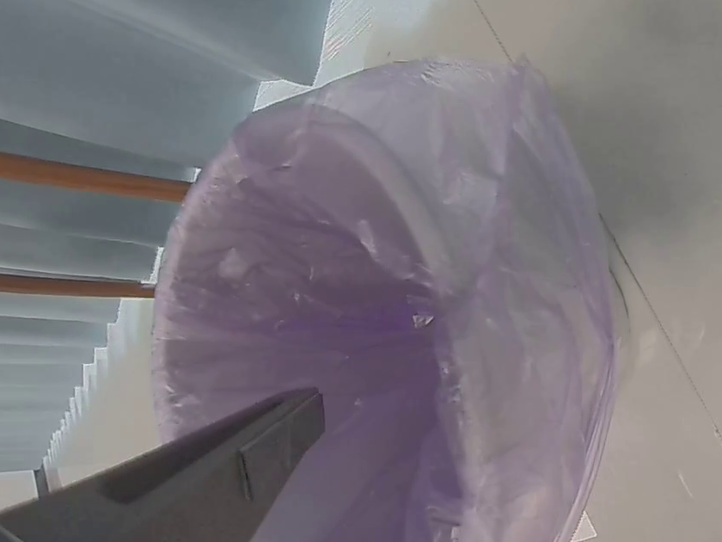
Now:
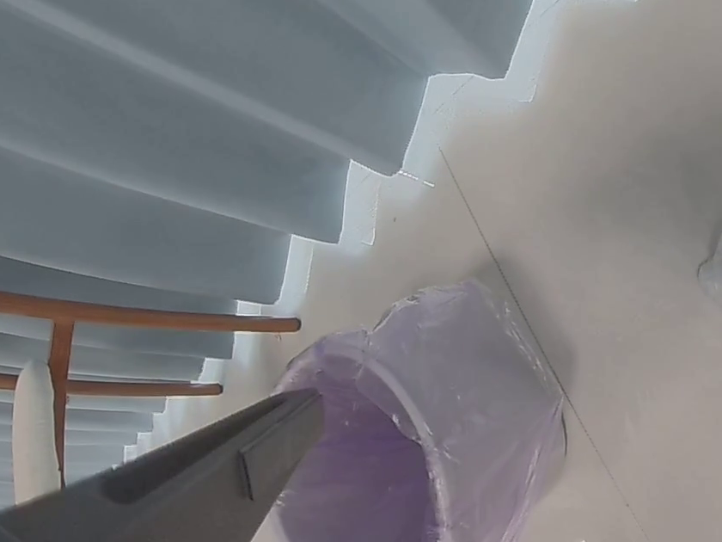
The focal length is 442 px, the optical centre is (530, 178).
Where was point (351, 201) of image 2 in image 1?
[333, 29]
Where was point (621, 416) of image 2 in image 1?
[711, 298]
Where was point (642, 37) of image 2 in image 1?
out of view
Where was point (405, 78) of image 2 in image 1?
out of view
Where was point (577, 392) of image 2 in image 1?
[643, 265]
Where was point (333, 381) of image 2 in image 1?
[273, 194]
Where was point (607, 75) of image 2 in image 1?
out of view
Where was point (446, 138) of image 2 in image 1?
out of view
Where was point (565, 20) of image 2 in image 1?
out of view
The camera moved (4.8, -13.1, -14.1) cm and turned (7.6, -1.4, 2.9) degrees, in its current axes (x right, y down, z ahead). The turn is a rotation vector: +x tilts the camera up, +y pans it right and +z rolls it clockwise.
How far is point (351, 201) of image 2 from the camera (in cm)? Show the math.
Match in image 1: (333, 29)
Lens distortion: too large to triangulate
Depth by eye ≈ 70.0 cm
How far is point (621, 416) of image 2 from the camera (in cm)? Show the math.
Match in image 1: (711, 298)
Lens distortion: too large to triangulate
Depth by eye ≈ 42.8 cm
